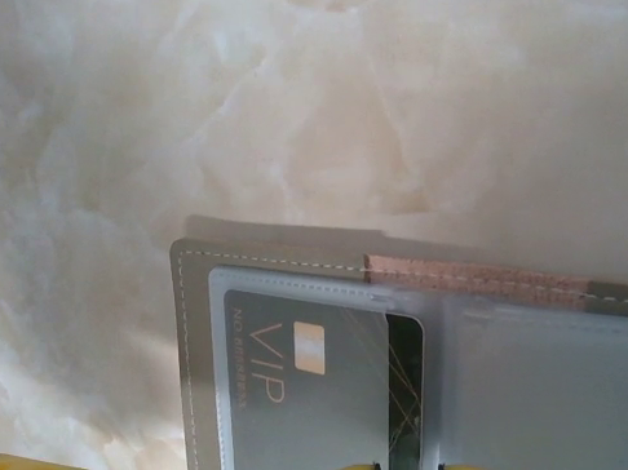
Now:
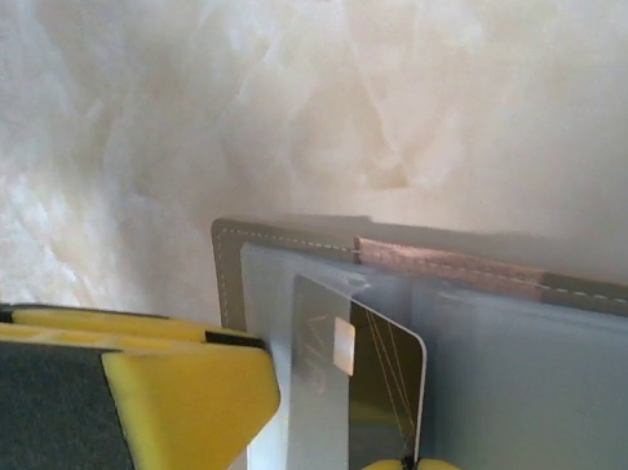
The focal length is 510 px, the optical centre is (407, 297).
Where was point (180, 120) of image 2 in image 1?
[145, 130]
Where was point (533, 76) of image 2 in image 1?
[576, 104]
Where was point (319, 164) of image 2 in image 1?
[322, 184]
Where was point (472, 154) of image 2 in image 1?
[505, 179]
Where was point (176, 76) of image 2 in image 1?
[143, 82]
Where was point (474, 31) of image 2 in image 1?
[512, 55]
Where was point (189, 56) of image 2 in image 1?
[161, 60]
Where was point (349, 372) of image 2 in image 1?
moved
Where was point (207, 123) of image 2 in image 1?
[181, 135]
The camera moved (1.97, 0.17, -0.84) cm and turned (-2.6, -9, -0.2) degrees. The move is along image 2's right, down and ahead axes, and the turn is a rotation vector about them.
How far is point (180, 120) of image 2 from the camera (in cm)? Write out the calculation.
Match in image 1: (145, 130)
Lens distortion: small
Without the rotation = (145, 130) rotated by (2.6, 9, 0.2) degrees = (237, 115)
Disparity in x = 237 - 180 = 57 px
Pixels from centre = 237 - 407 = -170 px
Depth = (focal length * move right - pixels from centre * move ahead) / disparity = (510 * 1.97 - (-170) * (-0.84)) / 57 = (1004.7 - 142.8) / 57 = 861.9 / 57 = 15.1 cm
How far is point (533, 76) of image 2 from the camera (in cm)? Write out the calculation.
Match in image 1: (576, 104)
Lens distortion: small
Without the rotation = (576, 104) rotated by (2.6, 9, 0.2) degrees = (676, 63)
Disparity in x = 676 - 533 = 143 px
Pixels from centre = 676 - 407 = 269 px
Depth = (focal length * move right - pixels from centre * move ahead) / disparity = (510 * 1.97 - 269 * (-0.84)) / 143 = (1004.7 - (-225.96)) / 143 = 1230.66 / 143 = 8.6 cm
